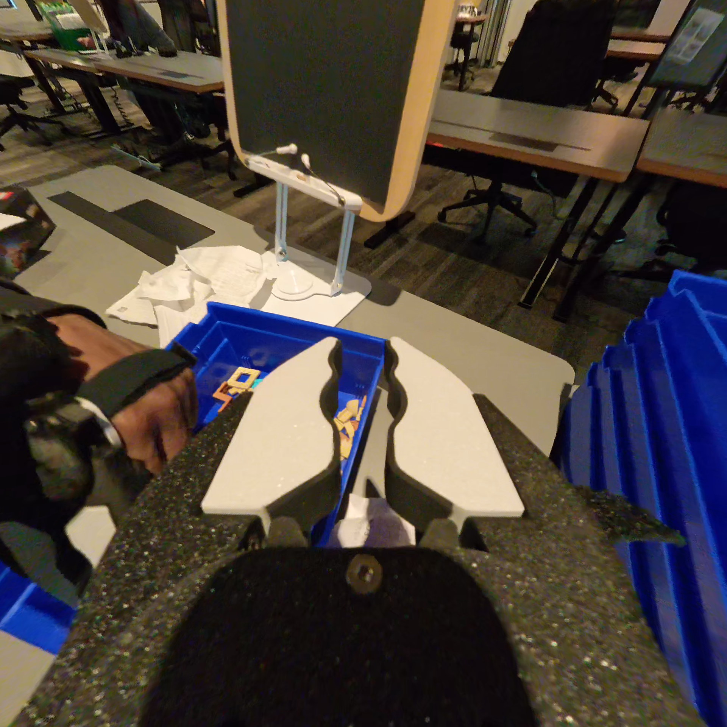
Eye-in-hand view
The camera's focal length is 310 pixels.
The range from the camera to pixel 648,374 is 235 millimeters.
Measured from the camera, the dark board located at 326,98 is 343 millimeters away.
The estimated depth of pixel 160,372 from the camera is 202 millimeters.
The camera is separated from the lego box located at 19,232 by 544 millimeters.
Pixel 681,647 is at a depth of 137 millimeters.
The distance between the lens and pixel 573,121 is 1411 millimeters.
